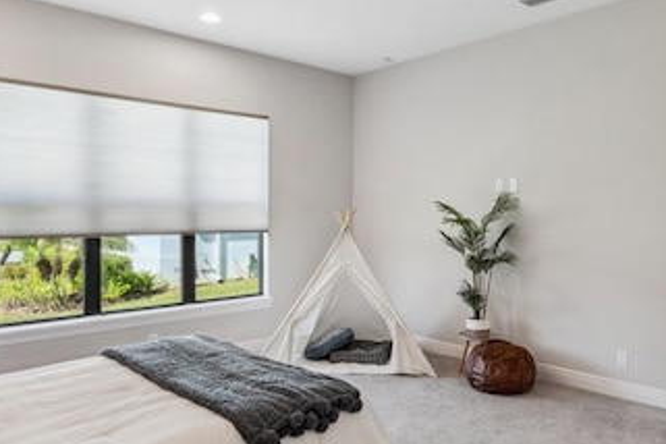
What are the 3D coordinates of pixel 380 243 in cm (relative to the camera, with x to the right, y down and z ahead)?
(53, 22, 547)

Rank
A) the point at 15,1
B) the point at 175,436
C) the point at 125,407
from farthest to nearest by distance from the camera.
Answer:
1. the point at 15,1
2. the point at 125,407
3. the point at 175,436

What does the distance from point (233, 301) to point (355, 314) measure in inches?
44.3

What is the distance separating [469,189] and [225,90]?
234 centimetres

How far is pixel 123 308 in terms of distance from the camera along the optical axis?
4.48 m

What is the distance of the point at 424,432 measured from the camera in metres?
3.22

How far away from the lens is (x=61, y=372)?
262 cm

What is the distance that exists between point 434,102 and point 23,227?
3.42 metres

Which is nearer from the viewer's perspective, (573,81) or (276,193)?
(573,81)

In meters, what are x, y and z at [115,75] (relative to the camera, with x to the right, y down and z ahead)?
(-1.63, -1.13, 4.25)

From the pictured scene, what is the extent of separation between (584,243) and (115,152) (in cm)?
363

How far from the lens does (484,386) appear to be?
12.5ft

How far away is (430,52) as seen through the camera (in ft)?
15.9

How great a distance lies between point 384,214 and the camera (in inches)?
214

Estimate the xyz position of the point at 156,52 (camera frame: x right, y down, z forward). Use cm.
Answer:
(-139, -137, 445)

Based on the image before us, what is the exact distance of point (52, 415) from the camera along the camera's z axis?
216 centimetres

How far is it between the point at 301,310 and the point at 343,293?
644 millimetres

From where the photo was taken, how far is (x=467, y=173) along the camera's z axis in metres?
4.64

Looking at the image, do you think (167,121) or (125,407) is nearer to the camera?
(125,407)

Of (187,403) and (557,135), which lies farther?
(557,135)

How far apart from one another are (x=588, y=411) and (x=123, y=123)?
398 centimetres

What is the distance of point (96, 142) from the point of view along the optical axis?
419 centimetres

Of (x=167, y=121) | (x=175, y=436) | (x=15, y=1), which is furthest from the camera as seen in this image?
(x=167, y=121)
